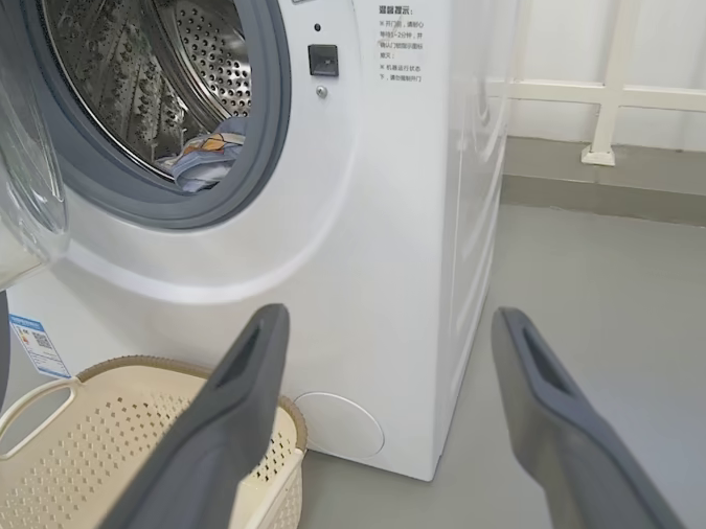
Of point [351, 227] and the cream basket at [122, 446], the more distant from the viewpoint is the cream basket at [122, 446].
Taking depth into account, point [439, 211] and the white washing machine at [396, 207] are 1.3 inches apart.
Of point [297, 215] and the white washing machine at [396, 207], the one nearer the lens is the white washing machine at [396, 207].
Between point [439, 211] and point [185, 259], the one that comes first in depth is point [439, 211].
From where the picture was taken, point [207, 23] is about 28.0 inches away.
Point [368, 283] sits 17.1 inches from the camera.
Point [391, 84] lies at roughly 13.2 inches from the camera.
